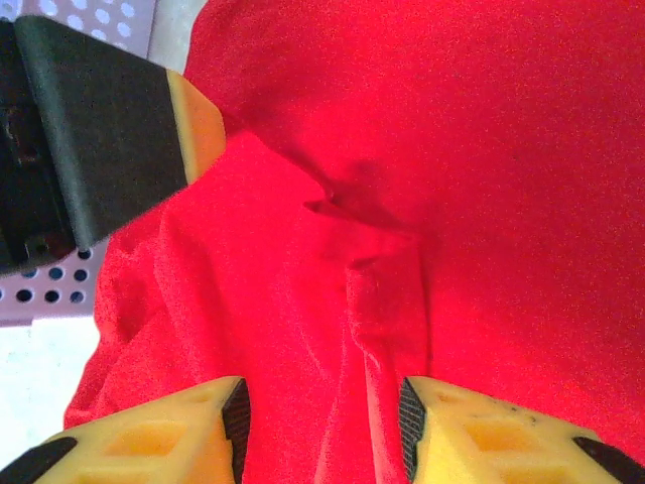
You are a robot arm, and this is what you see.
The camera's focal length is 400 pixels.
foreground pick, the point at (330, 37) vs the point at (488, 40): The point at (488, 40)
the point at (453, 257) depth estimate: 144 millimeters
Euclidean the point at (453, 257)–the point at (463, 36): 87 millimeters
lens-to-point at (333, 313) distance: 163 millimeters
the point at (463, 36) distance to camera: 153 millimeters
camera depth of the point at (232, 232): 195 millimeters
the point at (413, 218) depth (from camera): 155 millimeters
